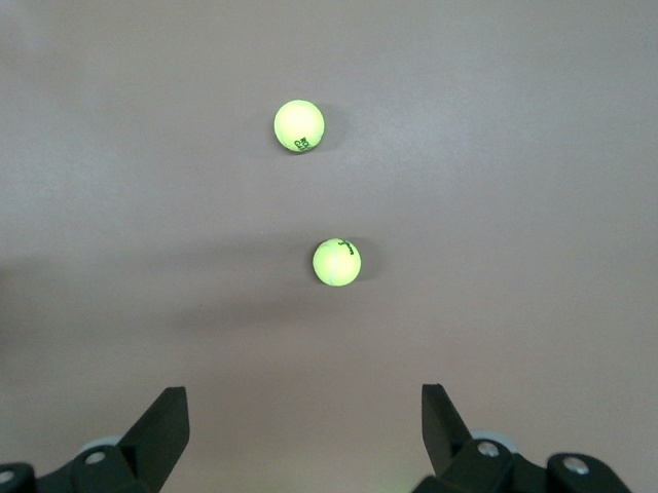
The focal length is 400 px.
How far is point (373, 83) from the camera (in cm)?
55.5
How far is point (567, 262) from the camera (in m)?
0.590
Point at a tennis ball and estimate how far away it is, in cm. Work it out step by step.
Position in the image: (336, 259)
Endpoints: (336, 238), (336, 286)
Span in the image = 286 - 238 = 48 px
Actual span ~ 6.6 cm
Distance from the camera = focal length * actual span / span in the image = 400 * 6.6 / 48 = 55.0 cm
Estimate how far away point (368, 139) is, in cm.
56.9
